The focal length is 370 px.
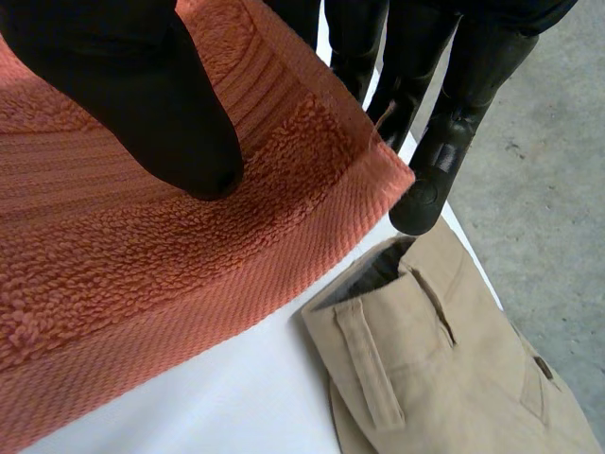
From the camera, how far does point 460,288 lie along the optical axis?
0.767 ft

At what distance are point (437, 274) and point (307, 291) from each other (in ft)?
0.26

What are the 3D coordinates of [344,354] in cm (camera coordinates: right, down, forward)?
(2.1, 6.0, 17.0)

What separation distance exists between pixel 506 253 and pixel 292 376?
45.7 cm

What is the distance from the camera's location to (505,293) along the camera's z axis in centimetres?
54.8

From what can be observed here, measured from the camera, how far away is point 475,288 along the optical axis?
0.25 m

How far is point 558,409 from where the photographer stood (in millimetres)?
214

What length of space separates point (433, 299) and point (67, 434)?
16.9 cm

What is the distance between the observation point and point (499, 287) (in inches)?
21.64

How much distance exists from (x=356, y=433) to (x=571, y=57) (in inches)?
18.79

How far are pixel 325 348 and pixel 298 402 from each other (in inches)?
1.24

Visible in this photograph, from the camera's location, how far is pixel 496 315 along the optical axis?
0.798 feet

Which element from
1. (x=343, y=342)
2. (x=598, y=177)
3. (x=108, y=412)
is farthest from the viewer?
(x=598, y=177)

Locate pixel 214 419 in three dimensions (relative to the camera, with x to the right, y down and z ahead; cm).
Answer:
(-3.4, 7.9, 14.9)

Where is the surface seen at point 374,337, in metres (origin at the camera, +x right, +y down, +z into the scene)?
(0.033, 0.049, 0.162)

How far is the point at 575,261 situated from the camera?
49.0 centimetres

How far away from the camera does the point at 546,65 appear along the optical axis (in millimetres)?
439

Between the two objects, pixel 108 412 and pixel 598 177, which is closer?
pixel 108 412

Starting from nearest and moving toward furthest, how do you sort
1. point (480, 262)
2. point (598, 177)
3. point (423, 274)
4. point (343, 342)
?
point (343, 342) < point (423, 274) < point (598, 177) < point (480, 262)

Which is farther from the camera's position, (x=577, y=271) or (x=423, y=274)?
(x=577, y=271)

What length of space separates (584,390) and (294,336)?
56.6cm

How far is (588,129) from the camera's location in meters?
0.44

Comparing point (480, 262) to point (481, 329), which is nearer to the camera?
point (481, 329)
